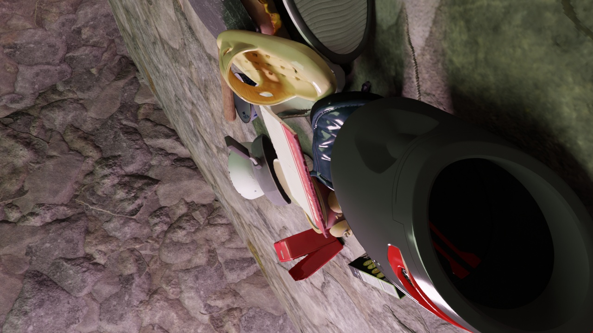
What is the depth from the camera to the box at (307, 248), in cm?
102.7
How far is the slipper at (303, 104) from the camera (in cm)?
68.4
